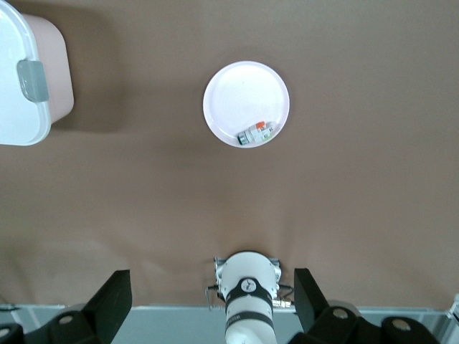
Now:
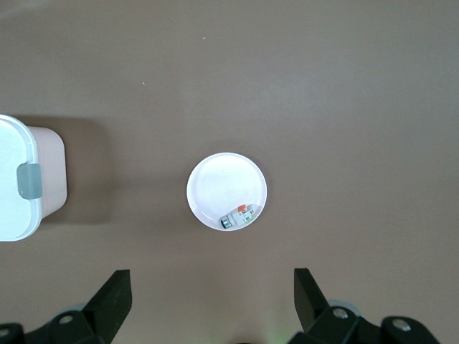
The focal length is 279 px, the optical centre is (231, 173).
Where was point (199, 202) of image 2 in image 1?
[216, 116]
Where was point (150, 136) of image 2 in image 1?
[164, 36]
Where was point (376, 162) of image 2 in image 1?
[414, 83]
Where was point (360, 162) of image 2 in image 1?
[396, 82]
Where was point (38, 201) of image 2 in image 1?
[45, 104]
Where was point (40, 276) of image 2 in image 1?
[55, 181]
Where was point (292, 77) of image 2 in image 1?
out of view
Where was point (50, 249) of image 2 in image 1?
[62, 155]
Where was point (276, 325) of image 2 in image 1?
[281, 238]
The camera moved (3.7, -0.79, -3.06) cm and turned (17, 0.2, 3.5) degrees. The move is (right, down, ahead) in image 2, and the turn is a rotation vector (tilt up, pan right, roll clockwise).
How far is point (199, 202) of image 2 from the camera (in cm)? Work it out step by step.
Same point in image 1: (216, 116)
Lens distortion: small
With the camera's turn undone = (216, 116) rotated by (-17, -0.2, -3.5) degrees = (214, 201)
Shift in x = 214 − 199 = 15 px
Pixels from centre = 214 − 231 = -17 px
Depth = (focal length × move right − pixels from centre × move ahead) ÷ shift = (279 × 3.7 − (-17) × (-3.06)) ÷ 15 = (1032.3 − 52.02) ÷ 15 = 980.28 ÷ 15 = 65.4 cm
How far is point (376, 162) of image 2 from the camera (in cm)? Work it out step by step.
Same point in image 1: (414, 83)
Lens distortion: small
With the camera's turn undone = (414, 83) rotated by (-17, -0.2, -3.5) degrees = (400, 159)
Shift in x = 400 − 376 = 24 px
Pixels from centre = 400 − 231 = 169 px
Depth = (focal length × move right − pixels from centre × move ahead) ÷ shift = (279 × 3.7 − 169 × (-3.06)) ÷ 24 = (1032.3 − (-517.14)) ÷ 24 = 1549.44 ÷ 24 = 64.6 cm
